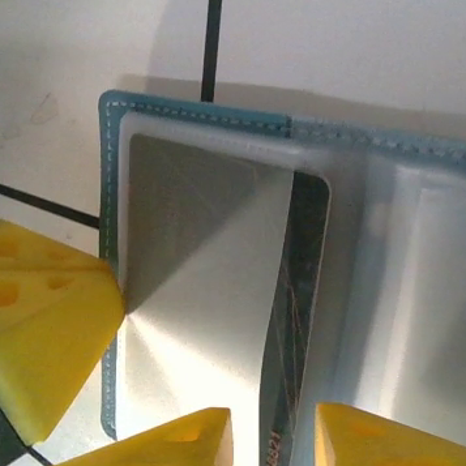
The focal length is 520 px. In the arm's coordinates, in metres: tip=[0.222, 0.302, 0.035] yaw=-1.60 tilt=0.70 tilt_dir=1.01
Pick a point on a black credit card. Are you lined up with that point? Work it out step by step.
Black credit card: at (294, 303)
Spot straight below the gripper: (311, 405)
Error right in the picture ~ -0.003 m
Error up in the picture ~ 0.021 m
Picture right, in the arm's axes = (cos(yaw), sin(yaw)) = (cos(-1.60), sin(-1.60)) = (-0.029, -1.000)
Picture up, in the arm's axes = (-sin(yaw), cos(yaw)) = (1.000, -0.029)
Move = error right * picture right + error up * picture up = -0.003 * (-0.029, -1.000) + 0.021 * (1.000, -0.029) = (0.021, 0.002) m
Goal = tip + move = (0.222, 0.302) + (0.021, 0.002) = (0.243, 0.304) m
Distance to move = sqrt(0.021**2 + 0.002**2) = 0.021 m
Lined up (within 0.02 m)? 0.021 >= 0.02, so no
